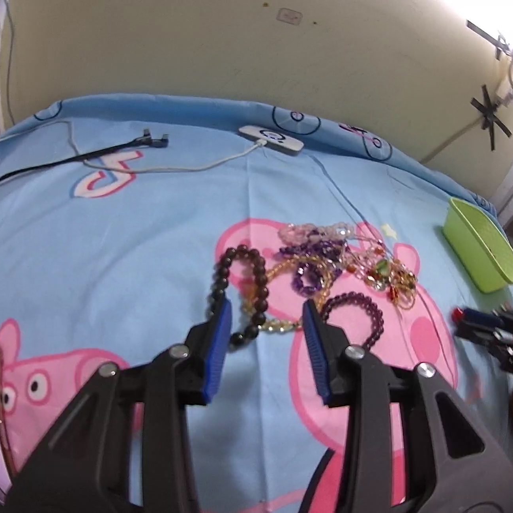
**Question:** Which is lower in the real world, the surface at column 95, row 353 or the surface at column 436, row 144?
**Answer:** the surface at column 95, row 353

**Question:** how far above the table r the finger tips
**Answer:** 2.6 cm

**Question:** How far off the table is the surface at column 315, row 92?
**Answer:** 8.5 cm

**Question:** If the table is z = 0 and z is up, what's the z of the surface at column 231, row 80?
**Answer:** 7.4 cm

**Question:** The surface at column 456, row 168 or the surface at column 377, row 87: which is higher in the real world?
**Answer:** the surface at column 377, row 87

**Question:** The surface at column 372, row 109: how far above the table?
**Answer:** 9.2 cm

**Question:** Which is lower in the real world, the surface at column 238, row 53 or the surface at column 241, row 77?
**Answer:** the surface at column 241, row 77

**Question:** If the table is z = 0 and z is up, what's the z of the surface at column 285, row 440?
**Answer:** 0.0 cm

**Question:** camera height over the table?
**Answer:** 14.4 cm

